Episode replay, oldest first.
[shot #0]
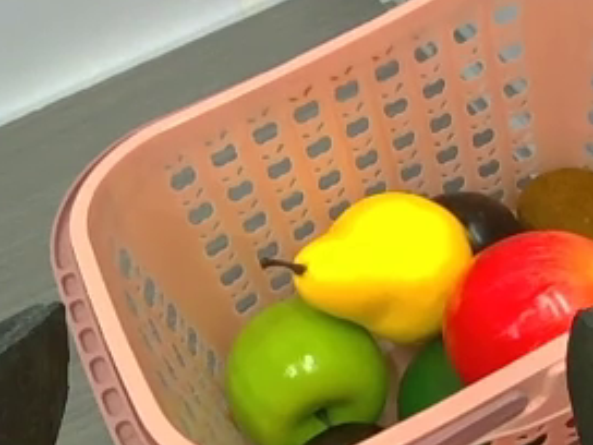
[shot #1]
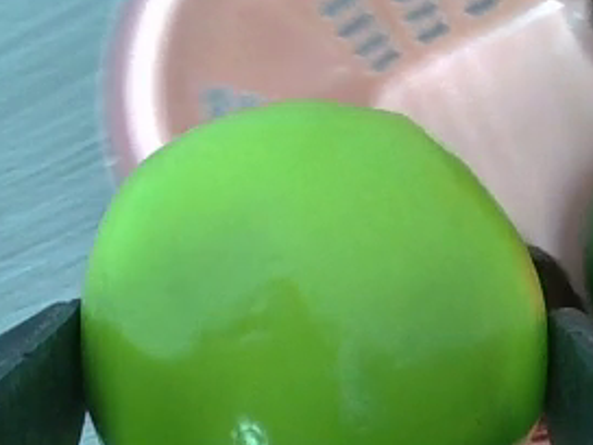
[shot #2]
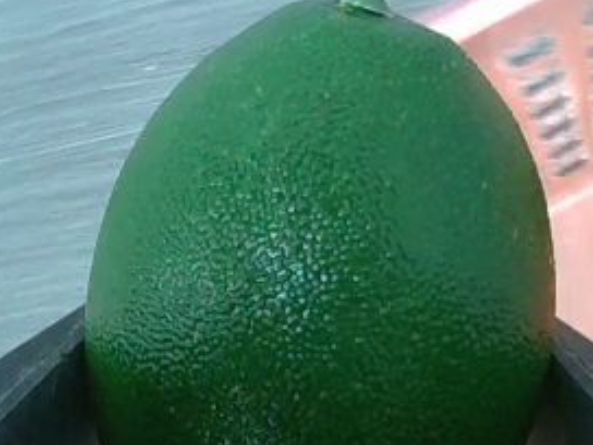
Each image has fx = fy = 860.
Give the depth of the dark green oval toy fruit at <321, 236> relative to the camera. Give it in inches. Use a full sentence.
The distance between the lens and the dark green oval toy fruit at <321, 236> is 3.8 inches.

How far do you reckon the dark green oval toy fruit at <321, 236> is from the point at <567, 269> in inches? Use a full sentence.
The distance from the dark green oval toy fruit at <321, 236> to the point at <567, 269> is 10.6 inches.

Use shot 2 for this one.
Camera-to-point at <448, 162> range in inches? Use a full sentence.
The camera's distance to the point at <448, 162> comes out to 4.1 inches.

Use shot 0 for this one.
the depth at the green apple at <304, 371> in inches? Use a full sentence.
The camera sees the green apple at <304, 371> at a depth of 15.6 inches.

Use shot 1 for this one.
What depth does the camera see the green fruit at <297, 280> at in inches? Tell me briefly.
The depth of the green fruit at <297, 280> is 4.7 inches.

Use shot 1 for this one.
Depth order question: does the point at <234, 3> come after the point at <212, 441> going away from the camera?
yes

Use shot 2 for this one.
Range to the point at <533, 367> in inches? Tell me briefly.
The camera depth at the point at <533, 367> is 4.4 inches.

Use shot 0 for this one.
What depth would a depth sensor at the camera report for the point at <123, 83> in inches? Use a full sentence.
Relative to the camera, the point at <123, 83> sits at a depth of 27.9 inches.

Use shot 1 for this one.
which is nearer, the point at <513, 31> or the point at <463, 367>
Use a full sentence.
Of the point at <513, 31> and the point at <463, 367>, the shallower in depth is the point at <463, 367>.

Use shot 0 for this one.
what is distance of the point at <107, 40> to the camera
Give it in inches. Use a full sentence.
The point at <107, 40> lies at roughly 28.6 inches from the camera.

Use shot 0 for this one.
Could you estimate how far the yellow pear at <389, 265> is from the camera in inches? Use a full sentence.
The distance between the lens and the yellow pear at <389, 265> is 15.3 inches.

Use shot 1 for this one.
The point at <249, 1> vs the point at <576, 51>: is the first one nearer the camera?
yes

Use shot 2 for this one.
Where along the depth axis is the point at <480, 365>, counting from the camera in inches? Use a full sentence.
The estimated depth of the point at <480, 365> from the camera is 4.0 inches.

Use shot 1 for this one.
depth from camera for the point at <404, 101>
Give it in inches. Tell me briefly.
The depth of the point at <404, 101> is 14.2 inches.

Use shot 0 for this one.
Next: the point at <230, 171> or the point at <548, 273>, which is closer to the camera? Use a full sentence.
Looking at the point at <230, 171> and the point at <548, 273>, the camera sits closer to the point at <548, 273>.

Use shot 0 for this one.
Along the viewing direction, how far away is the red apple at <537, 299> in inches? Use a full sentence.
Looking through the camera, the red apple at <537, 299> is about 13.0 inches away.

